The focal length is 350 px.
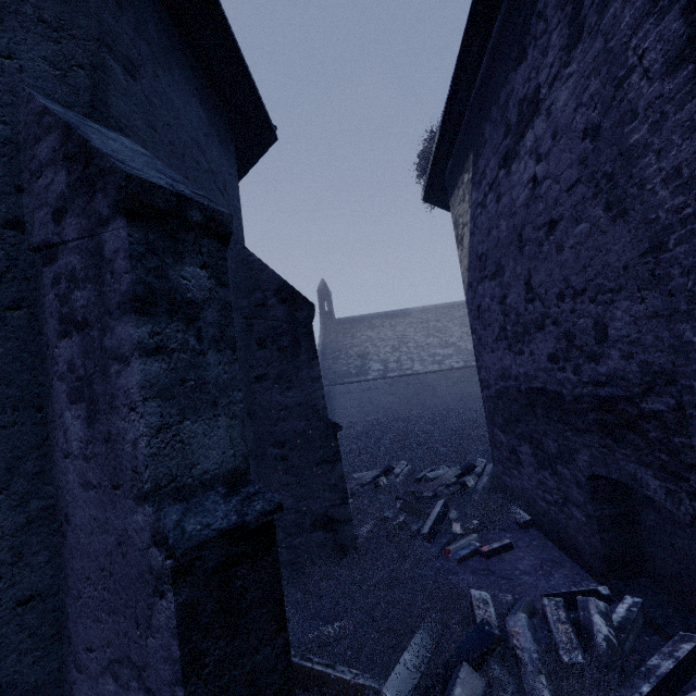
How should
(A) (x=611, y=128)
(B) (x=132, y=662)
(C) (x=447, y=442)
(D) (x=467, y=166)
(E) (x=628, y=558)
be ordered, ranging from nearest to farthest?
(B) (x=132, y=662) < (A) (x=611, y=128) < (E) (x=628, y=558) < (D) (x=467, y=166) < (C) (x=447, y=442)

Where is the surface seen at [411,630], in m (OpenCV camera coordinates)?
(0.61, 2.71, 3.34)

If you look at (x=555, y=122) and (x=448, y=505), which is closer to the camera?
(x=555, y=122)

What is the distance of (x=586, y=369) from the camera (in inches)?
151

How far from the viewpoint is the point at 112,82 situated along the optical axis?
291cm

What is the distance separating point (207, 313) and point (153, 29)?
3725 millimetres

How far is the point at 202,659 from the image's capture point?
5.28ft

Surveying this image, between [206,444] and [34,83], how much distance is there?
113 inches

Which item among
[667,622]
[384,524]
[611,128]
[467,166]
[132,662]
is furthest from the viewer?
[467,166]

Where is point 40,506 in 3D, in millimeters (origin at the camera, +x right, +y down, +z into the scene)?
(-1916, 987, 2170)

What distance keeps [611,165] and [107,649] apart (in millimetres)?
4961

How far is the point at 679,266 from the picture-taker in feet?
5.81

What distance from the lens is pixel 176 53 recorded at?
13.6ft

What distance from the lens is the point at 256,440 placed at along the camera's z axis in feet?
16.2

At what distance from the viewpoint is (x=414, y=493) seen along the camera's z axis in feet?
23.2

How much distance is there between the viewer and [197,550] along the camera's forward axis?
5.24ft

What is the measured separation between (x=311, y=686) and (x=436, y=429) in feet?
43.6

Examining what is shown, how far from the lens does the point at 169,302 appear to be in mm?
1954

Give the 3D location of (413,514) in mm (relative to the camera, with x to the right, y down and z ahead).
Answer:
(1173, 2976, 6203)

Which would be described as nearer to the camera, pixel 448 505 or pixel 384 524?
pixel 384 524

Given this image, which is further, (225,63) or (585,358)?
(225,63)

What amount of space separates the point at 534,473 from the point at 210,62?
25.0 ft

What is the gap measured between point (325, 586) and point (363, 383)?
22.5 m
